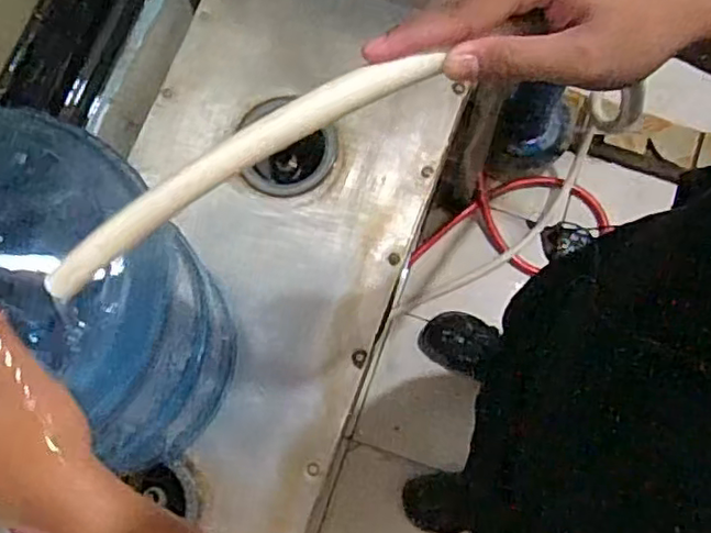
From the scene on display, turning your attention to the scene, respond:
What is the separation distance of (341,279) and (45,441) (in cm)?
46.9

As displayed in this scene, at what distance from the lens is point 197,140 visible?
0.851 meters

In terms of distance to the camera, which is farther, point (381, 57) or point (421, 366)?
point (421, 366)

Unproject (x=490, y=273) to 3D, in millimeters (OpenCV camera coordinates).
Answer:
(299, 15, 1518)

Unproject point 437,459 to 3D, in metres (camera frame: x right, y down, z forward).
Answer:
(0.170, 0.399, 1.417)

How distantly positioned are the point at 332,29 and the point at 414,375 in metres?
0.814

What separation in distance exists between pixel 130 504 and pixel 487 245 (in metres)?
1.230

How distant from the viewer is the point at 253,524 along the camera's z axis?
0.750 metres

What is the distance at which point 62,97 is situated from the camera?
899 millimetres

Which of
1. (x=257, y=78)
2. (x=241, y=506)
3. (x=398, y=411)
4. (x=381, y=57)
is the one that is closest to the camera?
(x=381, y=57)

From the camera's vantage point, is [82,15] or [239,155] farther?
[82,15]

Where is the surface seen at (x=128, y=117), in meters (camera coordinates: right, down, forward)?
(-0.314, -0.207, 0.949)

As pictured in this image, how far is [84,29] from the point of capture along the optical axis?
0.889 metres

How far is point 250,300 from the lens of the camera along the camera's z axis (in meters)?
0.822

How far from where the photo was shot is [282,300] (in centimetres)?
82.3

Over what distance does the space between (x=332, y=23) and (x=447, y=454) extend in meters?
0.908

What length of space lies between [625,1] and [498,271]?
122.3cm

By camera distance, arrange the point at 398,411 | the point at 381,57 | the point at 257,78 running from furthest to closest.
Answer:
the point at 398,411
the point at 257,78
the point at 381,57

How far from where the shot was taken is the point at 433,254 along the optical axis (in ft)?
4.963

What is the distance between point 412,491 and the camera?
1.411 m

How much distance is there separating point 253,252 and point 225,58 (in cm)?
25.4

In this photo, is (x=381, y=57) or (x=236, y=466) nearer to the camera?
(x=381, y=57)

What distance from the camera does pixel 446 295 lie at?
1502 mm
